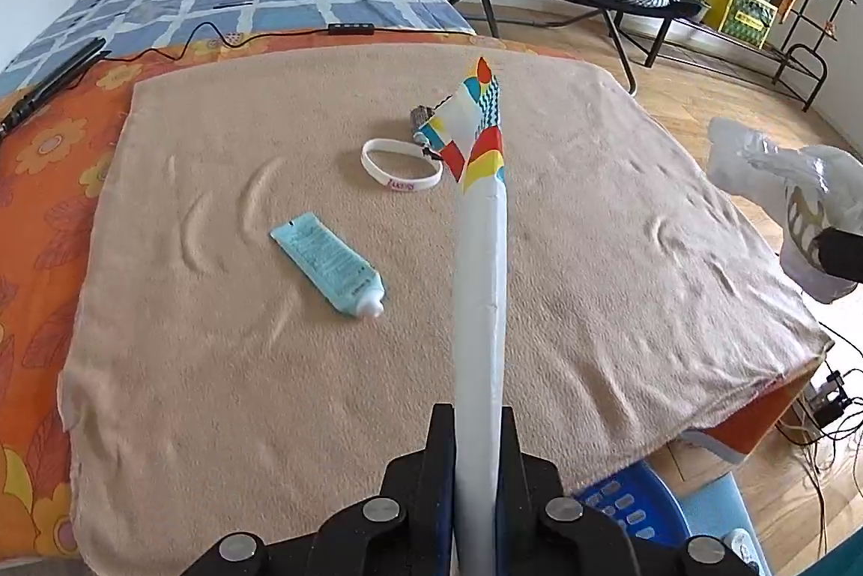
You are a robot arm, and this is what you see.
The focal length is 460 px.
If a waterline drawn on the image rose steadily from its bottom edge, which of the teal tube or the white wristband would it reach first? the teal tube
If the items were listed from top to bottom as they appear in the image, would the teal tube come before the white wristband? no
